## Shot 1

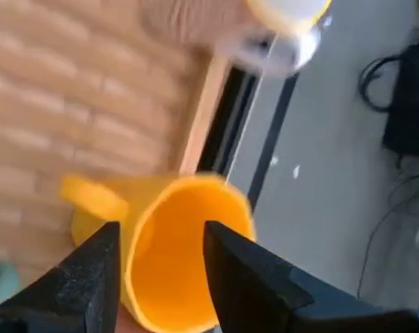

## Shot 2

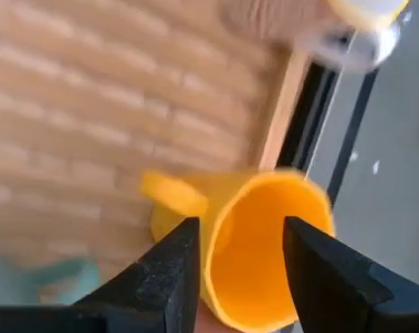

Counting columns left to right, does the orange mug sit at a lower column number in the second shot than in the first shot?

no

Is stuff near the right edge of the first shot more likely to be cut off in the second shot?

yes

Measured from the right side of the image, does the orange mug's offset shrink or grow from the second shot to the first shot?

grow

